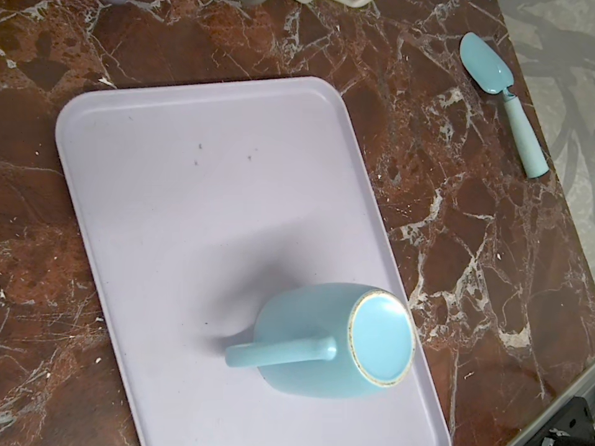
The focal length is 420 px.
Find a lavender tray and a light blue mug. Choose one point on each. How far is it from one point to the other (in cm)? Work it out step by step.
Lavender tray: at (215, 191), depth ≈ 34.7 cm
Light blue mug: at (325, 343), depth ≈ 25.9 cm
Difference in the image plane ≈ 12.7 cm
Depth difference = 34.7 - 25.9 = 8.8 cm
Total distance = sqrt(difference in the image plane^2 + depth difference^2) = sqrt(12.7^2 + 8.8^2) = 15.5 cm
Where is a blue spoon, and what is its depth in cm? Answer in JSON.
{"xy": [487, 66], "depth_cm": 56.1}
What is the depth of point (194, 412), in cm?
30.7
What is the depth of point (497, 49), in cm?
60.0
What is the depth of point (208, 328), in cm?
32.3
